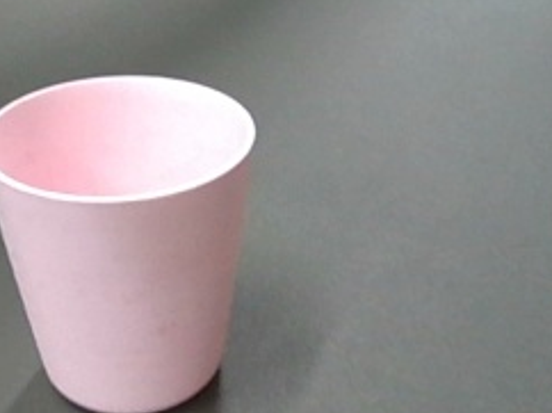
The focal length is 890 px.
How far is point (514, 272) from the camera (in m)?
0.326
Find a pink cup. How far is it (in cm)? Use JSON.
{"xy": [119, 172], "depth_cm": 28.1}
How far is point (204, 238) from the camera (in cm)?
23.1
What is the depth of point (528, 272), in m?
0.326
